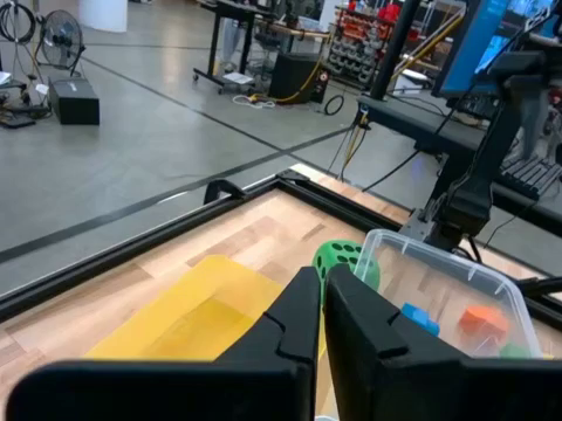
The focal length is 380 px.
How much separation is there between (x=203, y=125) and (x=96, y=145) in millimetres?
1089

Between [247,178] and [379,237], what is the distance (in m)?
2.512

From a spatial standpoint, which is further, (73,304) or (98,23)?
(98,23)

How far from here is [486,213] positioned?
2.118ft

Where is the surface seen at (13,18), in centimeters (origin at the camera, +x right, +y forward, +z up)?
(-225.5, 319.7, 162.3)

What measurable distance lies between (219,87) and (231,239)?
4654 mm

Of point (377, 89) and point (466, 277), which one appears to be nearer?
point (466, 277)

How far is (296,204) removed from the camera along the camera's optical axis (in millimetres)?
825

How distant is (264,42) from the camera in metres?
5.311

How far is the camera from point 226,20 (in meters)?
4.811

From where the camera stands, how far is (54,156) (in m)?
2.560

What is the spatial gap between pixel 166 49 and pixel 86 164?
3596mm

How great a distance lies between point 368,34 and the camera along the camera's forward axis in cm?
571.4

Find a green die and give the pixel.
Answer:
(342, 260)

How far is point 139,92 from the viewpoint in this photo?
405.7 centimetres

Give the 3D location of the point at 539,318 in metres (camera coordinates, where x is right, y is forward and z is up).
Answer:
(0.456, 0.658, -0.192)

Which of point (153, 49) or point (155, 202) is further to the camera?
point (153, 49)

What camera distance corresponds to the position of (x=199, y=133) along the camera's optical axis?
11.362ft
